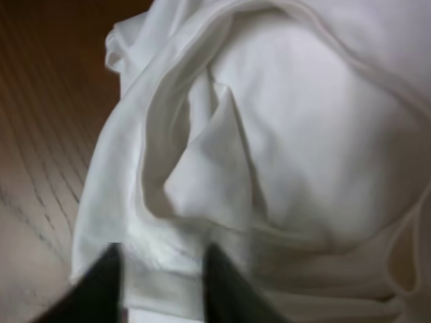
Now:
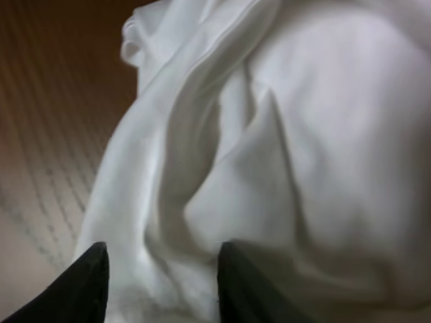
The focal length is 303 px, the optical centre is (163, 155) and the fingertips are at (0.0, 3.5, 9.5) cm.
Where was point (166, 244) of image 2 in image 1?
[150, 216]
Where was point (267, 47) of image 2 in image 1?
[224, 54]
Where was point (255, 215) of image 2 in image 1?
[220, 188]
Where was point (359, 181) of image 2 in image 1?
[302, 157]
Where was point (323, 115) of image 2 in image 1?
[271, 107]
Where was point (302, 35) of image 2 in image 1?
[251, 45]
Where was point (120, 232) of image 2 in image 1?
[112, 210]
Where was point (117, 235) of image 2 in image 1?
[110, 212]
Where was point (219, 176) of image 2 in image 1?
[189, 158]
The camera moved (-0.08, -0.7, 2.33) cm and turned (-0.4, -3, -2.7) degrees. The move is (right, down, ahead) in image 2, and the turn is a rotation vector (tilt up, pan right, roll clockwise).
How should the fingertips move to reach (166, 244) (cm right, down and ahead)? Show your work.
In image 1: (150, 216)
Lens distortion: small
With the camera's turn undone = (150, 216) rotated by (0.4, 3, 2.7) degrees = (163, 213)
Disparity in y = 213 − 244 = -31 px
Pixels from centre = 213 − 155 = 58 px
Depth = (focal length × move down − pixels from centre × move ahead) / disparity = (303 × (-0.7) − 58 × 2.33) / (-31) = (-212.1 − 135.14) / (-31) = -347.24 / (-31) = 11.2 cm
Right of the camera = (x − centre x) × depth / focal length = (166 − 163) × 11.2 / 303 = 0.1 cm
Down from the camera = (y − centre y) × depth / focal length = (244 − 155) × 11.2 / 303 = 3.3 cm
From the fingertips = (right, down, depth) − fingertips = (0.1, 3.3, 11.2) − (0.0, 3.5, 9.5) = (0.1, -0.2, 1.7) cm
Would the fingertips close on that exact spot? no
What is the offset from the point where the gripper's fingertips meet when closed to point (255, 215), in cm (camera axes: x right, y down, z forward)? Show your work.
In image 1: (220, 188)
Lens distortion: small
With the camera's turn undone = (220, 188) rotated by (0.4, 3, 2.7) degrees = (235, 189)
Disparity in y = 189 − 215 = -26 px
Pixels from centre = 189 − 155 = 34 px
Depth = (focal length × move down − pixels from centre × move ahead) / disparity = (303 × (-0.7) − 34 × 2.33) / (-26) = (-212.1 − 79.22) / (-26) = -291.32 / (-26) = 11.2 cm
Right of the camera = (x − centre x) × depth / focal length = (255 − 163) × 11.2 / 303 = 3.4 cm
Down from the camera = (y − centre y) × depth / focal length = (215 − 155) × 11.2 / 303 = 2.2 cm
From the fingertips = (right, down, depth) − fingertips = (3.4, 2.2, 11.2) − (0.0, 3.5, 9.5) = (3.4, -1.3, 1.7) cm
Would the fingertips close on that exact spot? no
